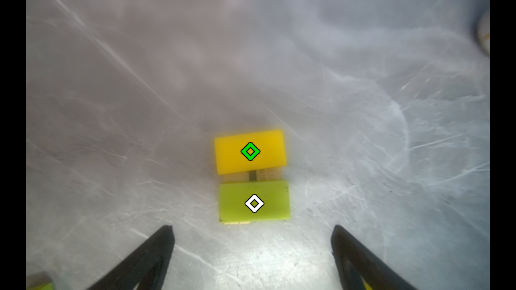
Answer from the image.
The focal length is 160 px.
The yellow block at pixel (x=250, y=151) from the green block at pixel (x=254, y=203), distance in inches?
1.6
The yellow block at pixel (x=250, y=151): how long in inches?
2.4
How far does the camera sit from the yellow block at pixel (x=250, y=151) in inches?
5.6
